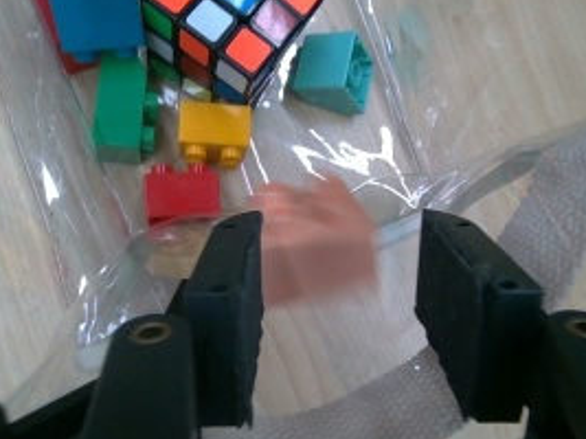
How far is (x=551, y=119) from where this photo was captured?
0.304 metres

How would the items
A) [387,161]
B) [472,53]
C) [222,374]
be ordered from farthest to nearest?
[472,53] > [387,161] > [222,374]

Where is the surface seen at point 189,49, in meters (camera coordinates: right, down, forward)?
(-0.043, -0.071, 0.198)

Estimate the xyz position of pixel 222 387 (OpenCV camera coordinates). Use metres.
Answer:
(-0.010, 0.025, 0.071)

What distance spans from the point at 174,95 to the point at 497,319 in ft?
0.674

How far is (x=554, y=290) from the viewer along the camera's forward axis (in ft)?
0.300

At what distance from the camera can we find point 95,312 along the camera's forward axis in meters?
0.220

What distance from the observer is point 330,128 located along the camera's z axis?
0.855 feet

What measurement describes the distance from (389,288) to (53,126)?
187mm

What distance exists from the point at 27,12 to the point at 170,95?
0.247ft

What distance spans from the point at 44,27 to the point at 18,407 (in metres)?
0.173

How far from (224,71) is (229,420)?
156mm

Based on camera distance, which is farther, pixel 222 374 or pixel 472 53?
pixel 472 53

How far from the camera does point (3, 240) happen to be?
213 mm

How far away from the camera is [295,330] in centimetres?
24.4

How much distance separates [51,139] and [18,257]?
5.6 centimetres

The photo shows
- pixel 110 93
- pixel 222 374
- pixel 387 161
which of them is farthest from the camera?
pixel 387 161

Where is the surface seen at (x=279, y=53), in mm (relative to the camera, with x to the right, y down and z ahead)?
(-5, -69, 197)

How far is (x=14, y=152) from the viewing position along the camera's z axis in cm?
21.8

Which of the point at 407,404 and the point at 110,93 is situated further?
the point at 110,93

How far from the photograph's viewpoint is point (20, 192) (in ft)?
0.712

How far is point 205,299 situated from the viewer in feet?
0.226

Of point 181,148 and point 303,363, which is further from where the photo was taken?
point 303,363
